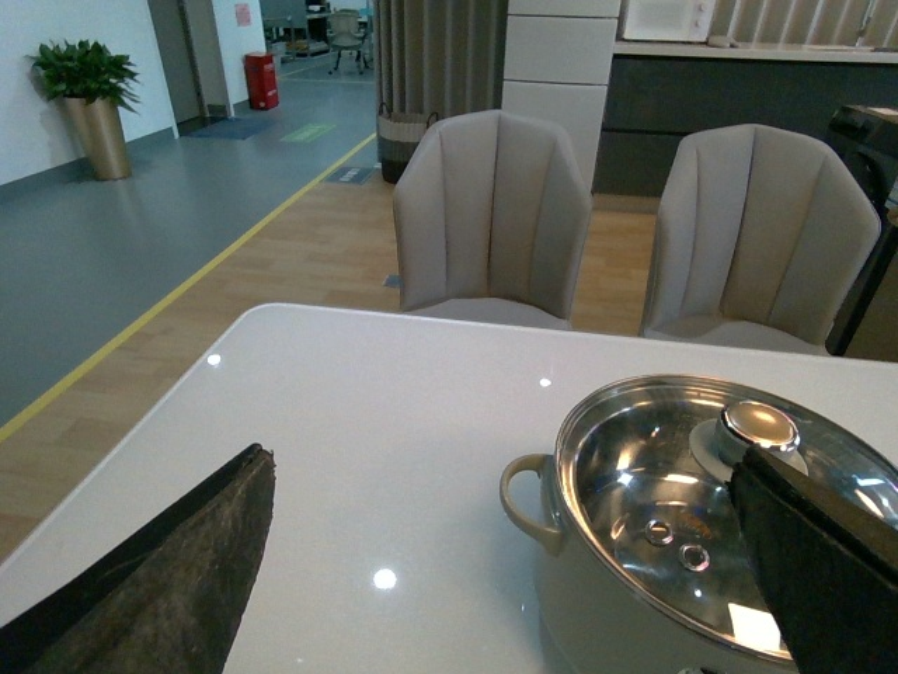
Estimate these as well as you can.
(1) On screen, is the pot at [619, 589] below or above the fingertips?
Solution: In the camera image, the pot at [619, 589] is below the fingertips.
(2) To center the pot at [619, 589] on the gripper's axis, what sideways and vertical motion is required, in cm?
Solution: 8.8 centimeters to the right and 20.6 centimeters down to line up with the pot at [619, 589].
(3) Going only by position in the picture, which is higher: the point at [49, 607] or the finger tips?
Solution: The finger tips are higher in the picture.
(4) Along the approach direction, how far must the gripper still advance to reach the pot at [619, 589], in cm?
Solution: About 12.6 centimeters, forward only.
